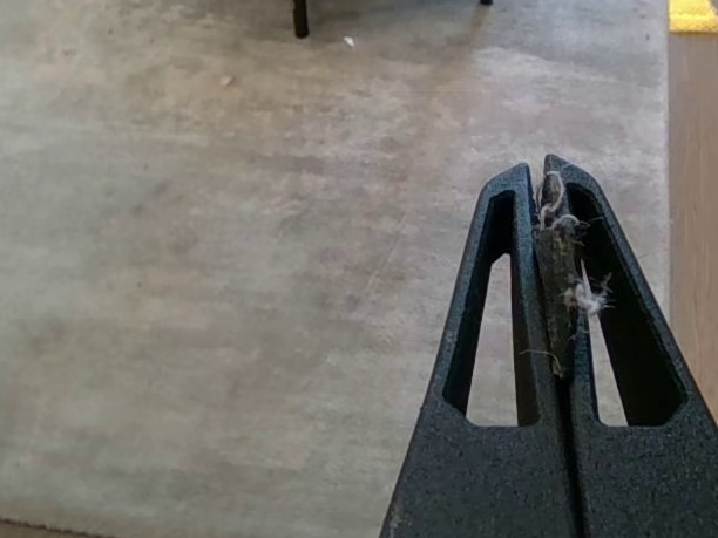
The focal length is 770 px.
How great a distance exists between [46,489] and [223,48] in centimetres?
88.6

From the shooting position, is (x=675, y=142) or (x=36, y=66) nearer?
(x=675, y=142)

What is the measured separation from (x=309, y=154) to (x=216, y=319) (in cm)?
35.4

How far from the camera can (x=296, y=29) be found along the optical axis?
1.56 meters

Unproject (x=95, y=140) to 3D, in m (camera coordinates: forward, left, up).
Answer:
(1.452, 0.471, 0.236)

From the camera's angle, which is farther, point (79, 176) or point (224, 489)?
point (79, 176)

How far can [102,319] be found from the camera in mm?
1231

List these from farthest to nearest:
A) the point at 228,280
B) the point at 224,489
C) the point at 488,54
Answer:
the point at 488,54 → the point at 228,280 → the point at 224,489

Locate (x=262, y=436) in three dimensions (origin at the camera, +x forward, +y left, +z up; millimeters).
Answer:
(1097, 130, -232)

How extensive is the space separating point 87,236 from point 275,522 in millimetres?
589

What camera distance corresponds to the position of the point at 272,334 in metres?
1.18

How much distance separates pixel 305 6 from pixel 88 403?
847 millimetres

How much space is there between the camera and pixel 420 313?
46.18 inches

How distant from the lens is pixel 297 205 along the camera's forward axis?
51.93 inches

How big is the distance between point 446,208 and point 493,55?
0.40 m

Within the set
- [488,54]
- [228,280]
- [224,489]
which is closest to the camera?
[224,489]

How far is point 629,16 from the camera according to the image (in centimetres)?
152.5

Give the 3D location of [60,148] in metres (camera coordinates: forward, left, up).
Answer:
(1.448, 0.530, 0.219)

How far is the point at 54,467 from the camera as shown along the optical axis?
1.11m

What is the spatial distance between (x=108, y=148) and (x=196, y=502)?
69.0 cm

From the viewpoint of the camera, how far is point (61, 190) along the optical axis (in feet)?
4.55

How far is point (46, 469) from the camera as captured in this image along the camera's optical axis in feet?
3.63

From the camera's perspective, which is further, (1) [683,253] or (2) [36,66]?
(2) [36,66]
